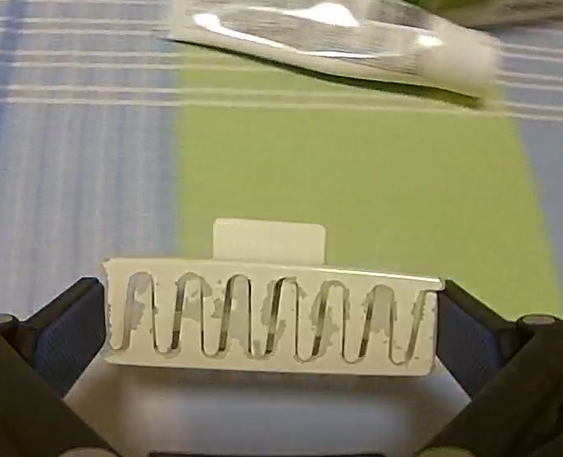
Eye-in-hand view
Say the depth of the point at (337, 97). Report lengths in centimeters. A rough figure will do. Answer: About 25 centimeters.
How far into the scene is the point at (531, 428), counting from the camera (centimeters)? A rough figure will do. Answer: About 7 centimeters.
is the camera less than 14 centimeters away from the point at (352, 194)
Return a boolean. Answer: False
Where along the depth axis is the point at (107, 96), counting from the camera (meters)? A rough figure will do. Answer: About 0.23 meters.
